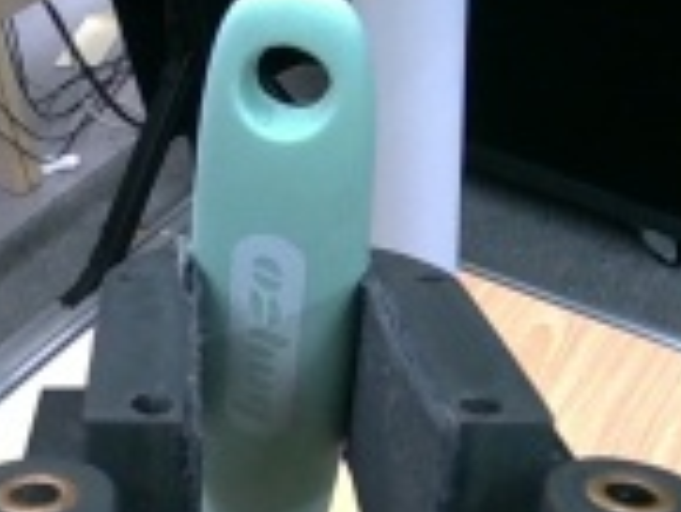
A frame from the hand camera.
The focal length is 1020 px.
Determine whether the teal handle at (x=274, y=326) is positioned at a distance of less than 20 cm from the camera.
yes
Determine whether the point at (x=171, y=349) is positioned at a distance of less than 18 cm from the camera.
yes
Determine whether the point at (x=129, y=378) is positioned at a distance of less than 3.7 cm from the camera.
no
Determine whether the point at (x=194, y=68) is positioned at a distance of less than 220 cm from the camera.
yes
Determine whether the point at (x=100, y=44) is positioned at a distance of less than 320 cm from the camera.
yes
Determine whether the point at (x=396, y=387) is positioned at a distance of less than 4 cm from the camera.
no
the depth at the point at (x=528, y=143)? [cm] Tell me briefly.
In this image, the depth of the point at (x=528, y=143) is roughly 155.7 cm.
